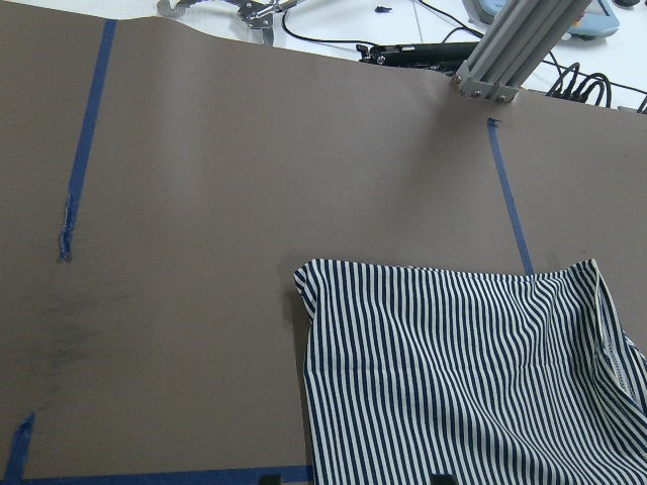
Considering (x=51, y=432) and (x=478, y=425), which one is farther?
(x=478, y=425)

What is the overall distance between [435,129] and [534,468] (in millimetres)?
328

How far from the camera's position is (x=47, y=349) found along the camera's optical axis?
0.31 m

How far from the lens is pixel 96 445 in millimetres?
293

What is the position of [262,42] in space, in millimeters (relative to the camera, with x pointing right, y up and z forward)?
(-82, 269, 624)

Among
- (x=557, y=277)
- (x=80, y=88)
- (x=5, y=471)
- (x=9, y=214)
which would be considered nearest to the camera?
(x=5, y=471)

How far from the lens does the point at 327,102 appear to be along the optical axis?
0.48 m

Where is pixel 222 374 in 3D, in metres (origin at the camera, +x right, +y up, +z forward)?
(-0.071, -0.091, 0.332)

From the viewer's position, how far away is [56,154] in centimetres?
37.4

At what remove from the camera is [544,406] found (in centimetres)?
38.3

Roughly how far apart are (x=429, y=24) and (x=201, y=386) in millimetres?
679

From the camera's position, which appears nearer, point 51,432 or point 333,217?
point 51,432

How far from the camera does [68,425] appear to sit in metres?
0.29

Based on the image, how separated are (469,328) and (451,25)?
582mm

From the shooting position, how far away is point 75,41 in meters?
0.43

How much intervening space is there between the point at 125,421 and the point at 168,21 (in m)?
0.38

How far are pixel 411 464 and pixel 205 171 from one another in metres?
0.28

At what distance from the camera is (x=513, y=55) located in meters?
0.48

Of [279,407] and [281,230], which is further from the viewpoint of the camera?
[281,230]

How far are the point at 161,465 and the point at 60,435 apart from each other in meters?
0.06

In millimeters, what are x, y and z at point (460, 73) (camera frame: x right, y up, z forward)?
(153, 193, 526)

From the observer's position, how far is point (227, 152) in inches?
16.47

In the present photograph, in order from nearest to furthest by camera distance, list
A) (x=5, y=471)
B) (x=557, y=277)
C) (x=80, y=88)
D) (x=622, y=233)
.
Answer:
(x=5, y=471)
(x=80, y=88)
(x=557, y=277)
(x=622, y=233)
